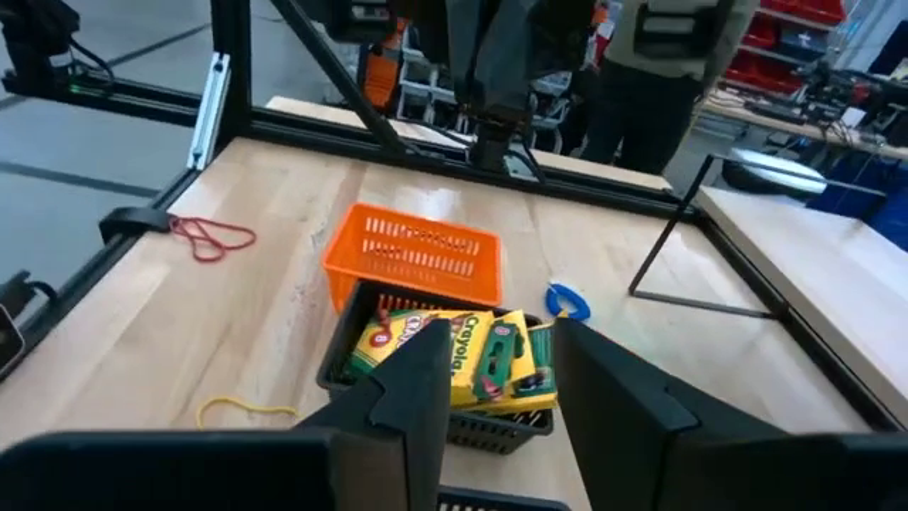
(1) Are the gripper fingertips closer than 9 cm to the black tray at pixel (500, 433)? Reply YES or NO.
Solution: NO
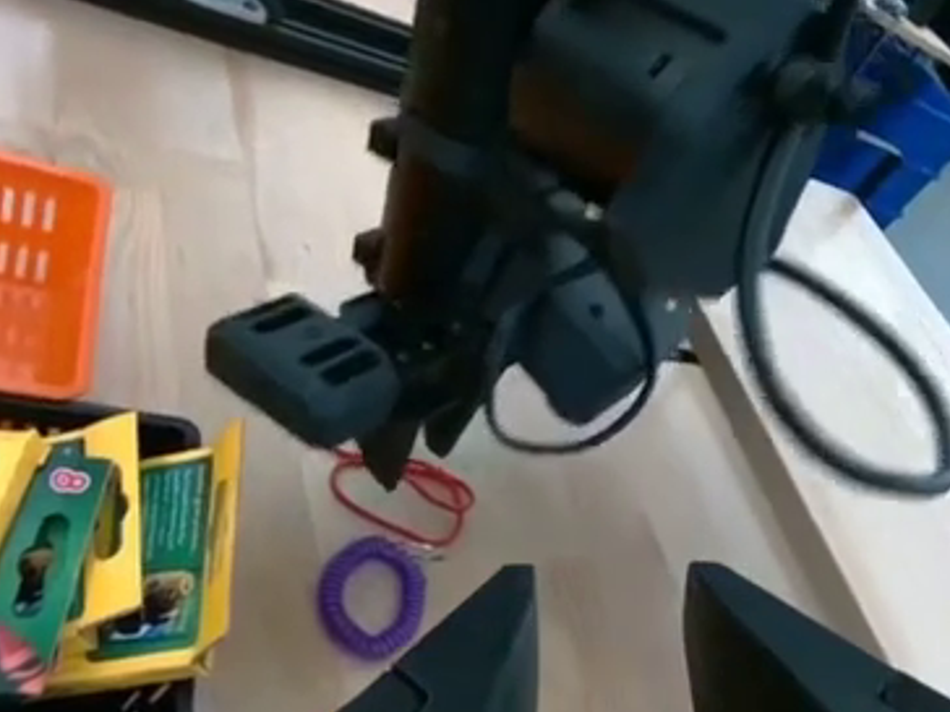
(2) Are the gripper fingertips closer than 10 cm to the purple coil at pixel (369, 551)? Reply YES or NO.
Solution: NO
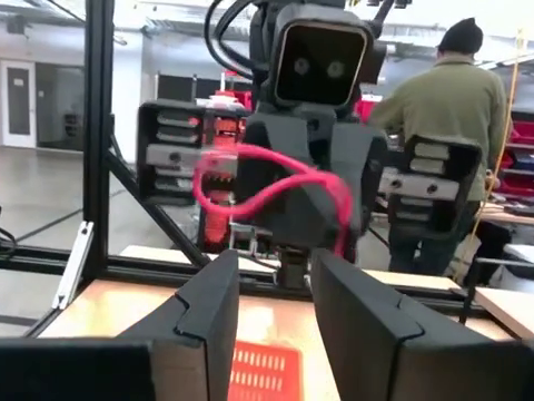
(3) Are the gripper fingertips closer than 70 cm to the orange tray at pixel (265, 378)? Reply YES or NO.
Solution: YES
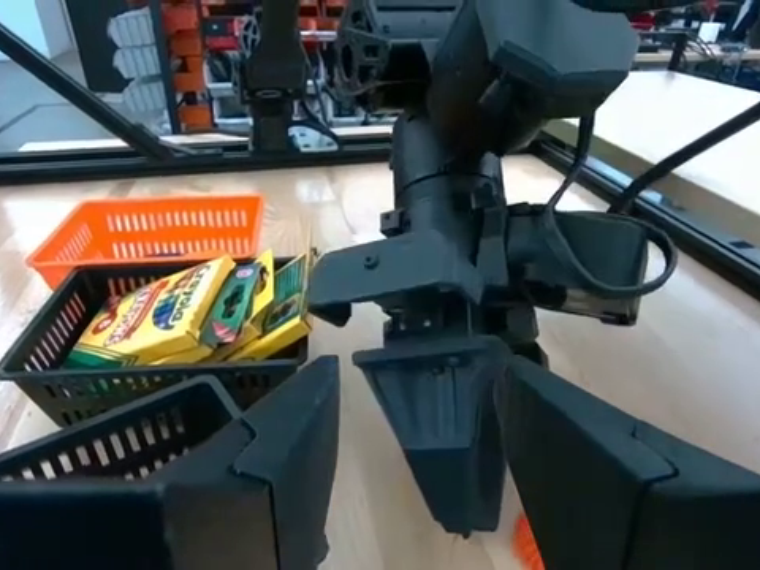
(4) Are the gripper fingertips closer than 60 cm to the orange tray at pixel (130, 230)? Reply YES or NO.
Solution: YES
